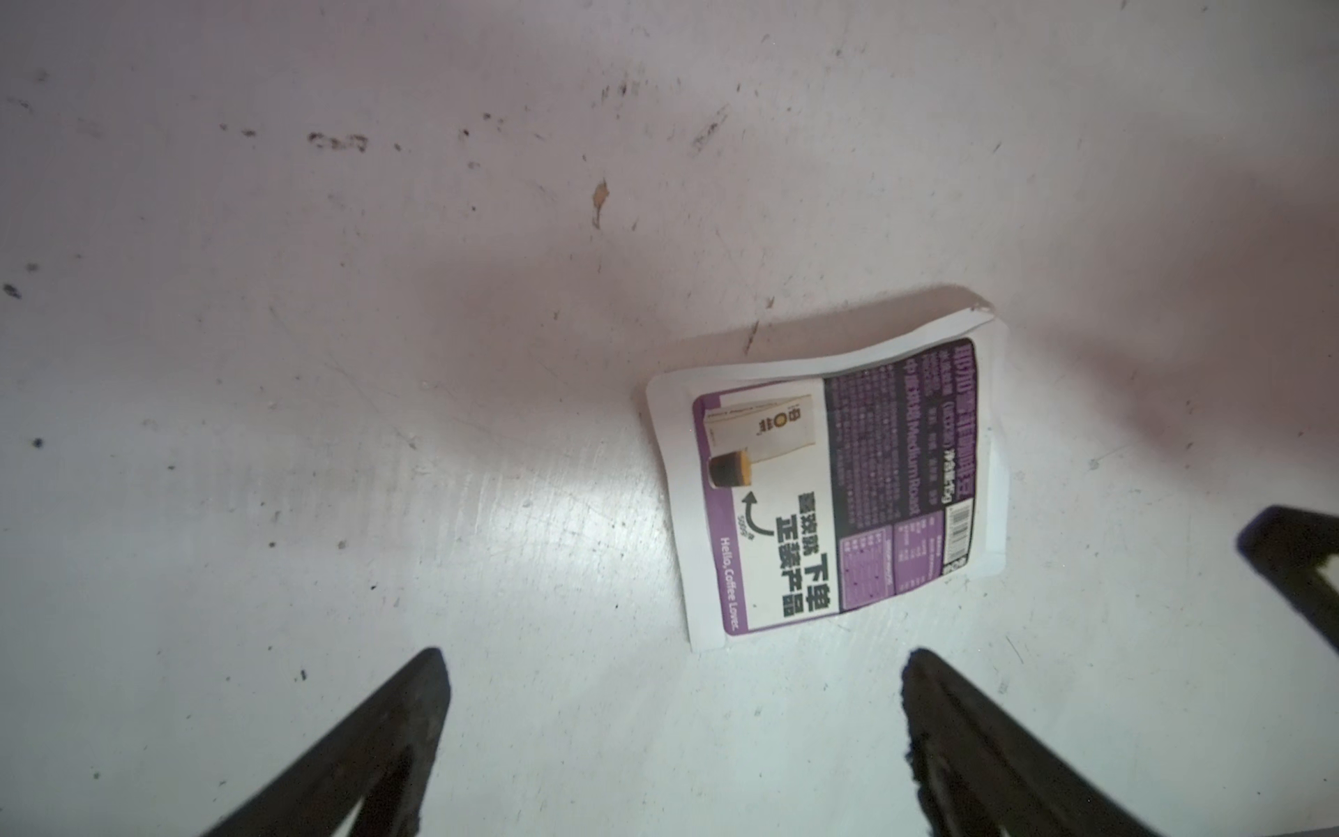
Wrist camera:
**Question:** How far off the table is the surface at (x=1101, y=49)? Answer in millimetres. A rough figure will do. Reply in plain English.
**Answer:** It's 0 millimetres up.

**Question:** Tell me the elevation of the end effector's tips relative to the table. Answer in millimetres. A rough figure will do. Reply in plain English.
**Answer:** The drop is 55 millimetres.

